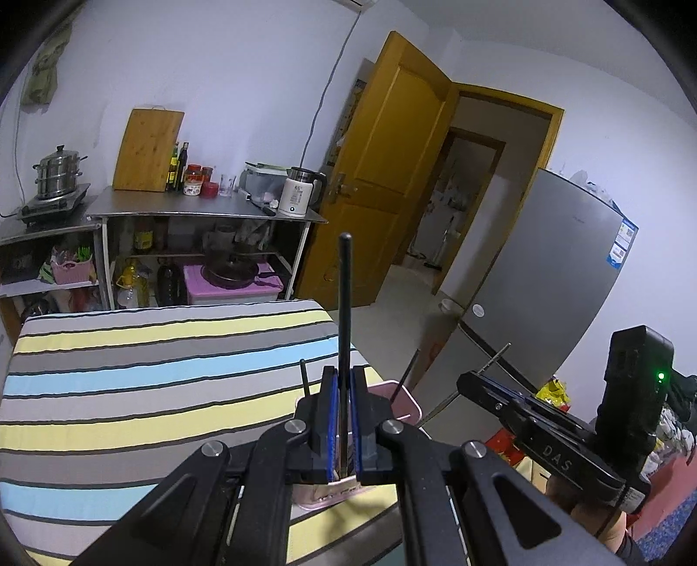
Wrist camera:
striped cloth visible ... Y
